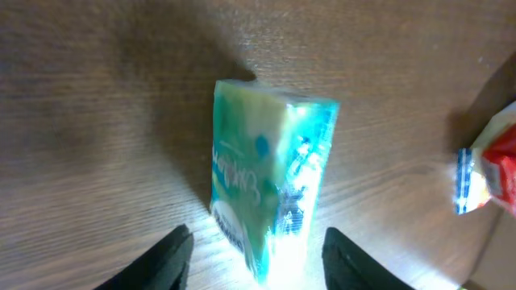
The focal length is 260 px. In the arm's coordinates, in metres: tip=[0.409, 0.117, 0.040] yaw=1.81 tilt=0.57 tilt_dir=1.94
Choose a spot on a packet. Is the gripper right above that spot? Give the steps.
Packet: pixel (272, 123)
Spot straight below the gripper: (252, 237)
Gap right in the picture ~ 0.005 m
Gap up in the picture ~ 0.043 m
Picture right, in the arm's axes = (cos(yaw), sin(yaw)) = (cos(1.81), sin(1.81)) = (-0.237, 0.972)
Picture up, in the arm's axes = (-sin(yaw), cos(yaw)) = (-0.972, -0.237)
Move = gap right * picture right + gap up * picture up = 0.005 * (-0.237, 0.972) + 0.043 * (-0.972, -0.237) = (-0.043, -0.005) m
Target = tip + move = (0.409, 0.117) + (-0.043, -0.005) = (0.366, 0.112) m
Distance to move = sqrt((-0.043)**2 + (-0.005)**2) = 0.043 m
Lined up (within 0.02 m)? 0.043 >= 0.02, so no
